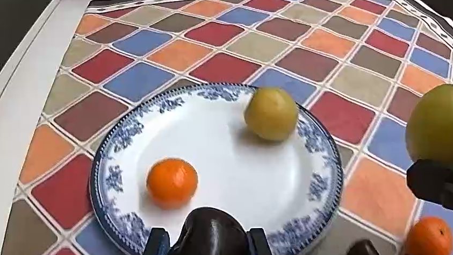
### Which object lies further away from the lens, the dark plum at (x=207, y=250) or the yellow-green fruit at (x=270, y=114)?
That would be the yellow-green fruit.

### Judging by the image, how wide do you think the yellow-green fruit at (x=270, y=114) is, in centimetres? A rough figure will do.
Around 5 centimetres across.

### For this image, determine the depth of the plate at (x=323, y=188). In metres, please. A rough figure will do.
Looks like 0.26 metres.

